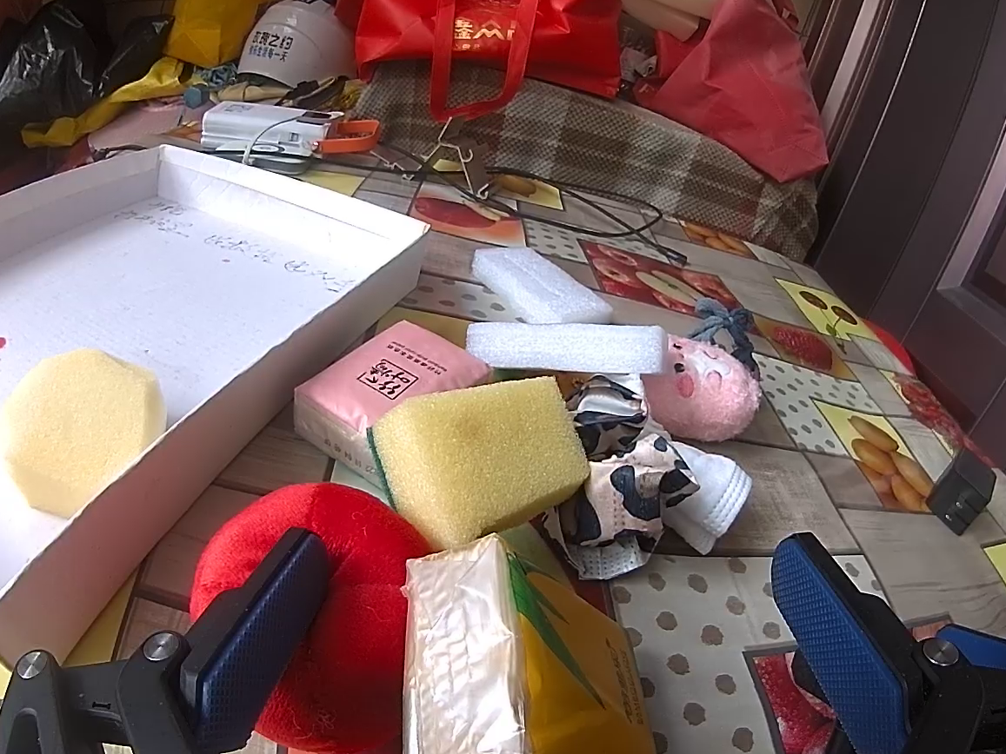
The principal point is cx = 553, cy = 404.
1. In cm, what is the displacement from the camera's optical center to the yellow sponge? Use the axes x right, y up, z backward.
-1.8, -1.8, -14.6
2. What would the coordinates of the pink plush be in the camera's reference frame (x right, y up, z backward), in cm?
7.9, 0.1, -25.9
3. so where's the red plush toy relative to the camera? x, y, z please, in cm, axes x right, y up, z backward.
-4.0, -5.0, -10.4
